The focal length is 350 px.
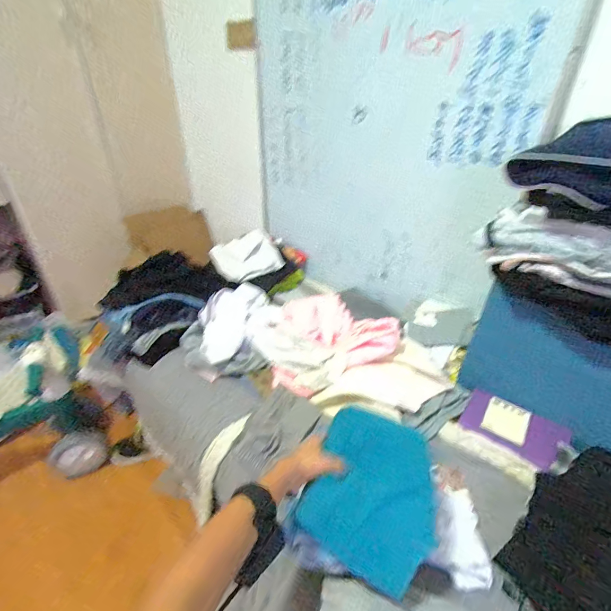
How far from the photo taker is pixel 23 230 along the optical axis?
5.437 feet

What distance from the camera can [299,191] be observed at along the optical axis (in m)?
1.301

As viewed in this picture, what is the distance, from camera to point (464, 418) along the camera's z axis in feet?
2.413

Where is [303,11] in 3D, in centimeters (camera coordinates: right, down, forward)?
(-0.5, -80.9, 97.3)

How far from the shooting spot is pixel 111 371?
999 mm

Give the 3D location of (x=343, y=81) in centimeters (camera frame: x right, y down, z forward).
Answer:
(10.8, -63.6, 100.6)

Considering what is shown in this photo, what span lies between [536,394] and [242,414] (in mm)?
640

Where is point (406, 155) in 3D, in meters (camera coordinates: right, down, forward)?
(0.276, -0.413, 0.971)

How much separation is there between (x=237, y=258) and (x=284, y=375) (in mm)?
538

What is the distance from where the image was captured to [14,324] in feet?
6.195

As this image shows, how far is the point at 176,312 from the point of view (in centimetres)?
101.1

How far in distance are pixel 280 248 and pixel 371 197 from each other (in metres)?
0.385

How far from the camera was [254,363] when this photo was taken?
88.2 centimetres

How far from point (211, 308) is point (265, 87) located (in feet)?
2.482

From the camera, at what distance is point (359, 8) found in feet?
2.922

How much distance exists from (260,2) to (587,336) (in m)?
1.227

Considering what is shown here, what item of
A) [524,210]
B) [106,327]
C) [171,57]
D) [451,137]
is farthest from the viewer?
[171,57]

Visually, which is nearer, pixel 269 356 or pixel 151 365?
pixel 269 356

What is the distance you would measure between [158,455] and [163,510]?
17.5 cm

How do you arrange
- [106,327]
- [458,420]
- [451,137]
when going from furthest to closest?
[106,327] → [451,137] → [458,420]

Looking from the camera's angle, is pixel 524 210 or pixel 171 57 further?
pixel 171 57

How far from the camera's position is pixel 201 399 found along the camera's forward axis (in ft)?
2.867
